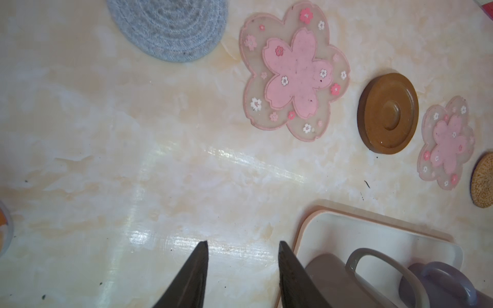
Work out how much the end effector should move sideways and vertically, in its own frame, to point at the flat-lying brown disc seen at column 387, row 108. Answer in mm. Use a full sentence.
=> The alignment correction needed for the flat-lying brown disc seen at column 387, row 108 in the gripper's own frame is 212 millimetres to the right and 26 millimetres up.
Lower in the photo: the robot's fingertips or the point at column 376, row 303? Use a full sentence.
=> The point at column 376, row 303 is lower in the photo.
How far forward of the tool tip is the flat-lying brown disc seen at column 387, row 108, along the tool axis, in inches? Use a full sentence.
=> The forward distance from the fingertips along the gripper's pointing direction to the flat-lying brown disc seen at column 387, row 108 is 7.5 inches.
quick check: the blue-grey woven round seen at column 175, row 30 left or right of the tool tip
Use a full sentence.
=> Horizontally, the blue-grey woven round seen at column 175, row 30 is offset from the gripper to the left.
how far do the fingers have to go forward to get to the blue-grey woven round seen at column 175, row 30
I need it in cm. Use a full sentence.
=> The forward distance from the fingertips along the gripper's pointing direction to the blue-grey woven round seen at column 175, row 30 is 13.5 centimetres.
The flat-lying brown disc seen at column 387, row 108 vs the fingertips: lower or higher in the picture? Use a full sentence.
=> In the picture, the flat-lying brown disc seen at column 387, row 108 appears higher than the fingertips.
